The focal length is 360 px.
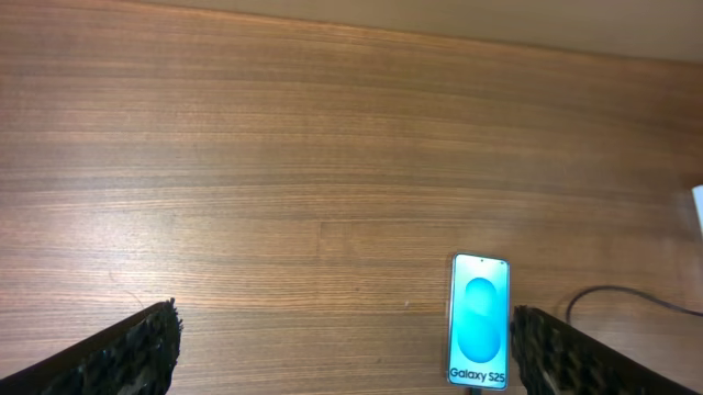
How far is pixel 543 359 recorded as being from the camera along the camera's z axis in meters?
0.08

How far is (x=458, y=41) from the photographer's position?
524 mm

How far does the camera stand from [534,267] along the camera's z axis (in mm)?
448

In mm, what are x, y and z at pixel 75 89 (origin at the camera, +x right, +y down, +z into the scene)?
(-336, -133, 427)

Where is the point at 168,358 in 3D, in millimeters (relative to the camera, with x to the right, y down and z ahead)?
(-48, 41, 92)

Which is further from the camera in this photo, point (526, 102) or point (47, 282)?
point (526, 102)

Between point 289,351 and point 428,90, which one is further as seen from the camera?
point 428,90

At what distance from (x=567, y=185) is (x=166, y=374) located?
52.8cm

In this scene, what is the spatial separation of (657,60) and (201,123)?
2.315ft

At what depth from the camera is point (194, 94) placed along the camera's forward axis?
44.6 centimetres

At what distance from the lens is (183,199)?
410 millimetres

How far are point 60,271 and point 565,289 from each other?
1.913 feet

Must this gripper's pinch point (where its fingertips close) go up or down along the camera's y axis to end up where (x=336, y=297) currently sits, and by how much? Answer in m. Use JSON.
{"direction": "down", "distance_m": 0.079}

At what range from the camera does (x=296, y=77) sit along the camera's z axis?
47.2 cm

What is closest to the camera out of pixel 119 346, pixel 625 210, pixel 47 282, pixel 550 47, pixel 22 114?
pixel 119 346

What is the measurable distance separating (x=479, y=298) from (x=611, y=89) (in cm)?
39.9

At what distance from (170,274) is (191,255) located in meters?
0.03

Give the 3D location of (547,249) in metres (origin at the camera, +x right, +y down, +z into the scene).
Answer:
(0.252, 0.066, 0.457)

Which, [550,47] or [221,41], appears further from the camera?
[550,47]

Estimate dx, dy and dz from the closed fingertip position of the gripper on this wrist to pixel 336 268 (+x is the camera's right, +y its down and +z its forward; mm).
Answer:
(-17, 47, 318)

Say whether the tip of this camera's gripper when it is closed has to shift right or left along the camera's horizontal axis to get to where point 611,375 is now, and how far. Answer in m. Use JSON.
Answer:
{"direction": "right", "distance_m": 0.047}

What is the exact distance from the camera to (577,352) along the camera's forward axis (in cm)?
7.2

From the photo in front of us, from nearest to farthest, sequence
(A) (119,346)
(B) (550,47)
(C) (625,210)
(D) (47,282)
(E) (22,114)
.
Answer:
(A) (119,346) < (D) (47,282) < (E) (22,114) < (C) (625,210) < (B) (550,47)

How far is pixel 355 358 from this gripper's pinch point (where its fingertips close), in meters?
0.33

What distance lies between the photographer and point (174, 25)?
46.7 cm

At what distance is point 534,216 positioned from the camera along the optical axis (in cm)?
46.6
